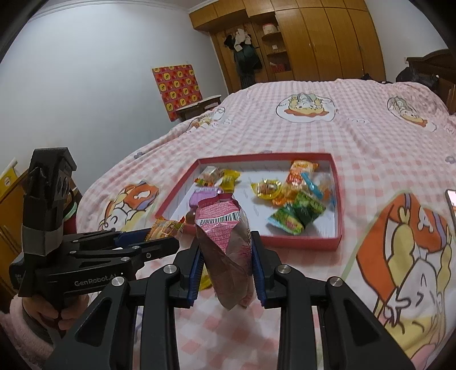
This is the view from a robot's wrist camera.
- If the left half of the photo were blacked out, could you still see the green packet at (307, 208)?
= yes
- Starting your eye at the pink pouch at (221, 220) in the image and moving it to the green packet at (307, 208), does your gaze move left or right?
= right
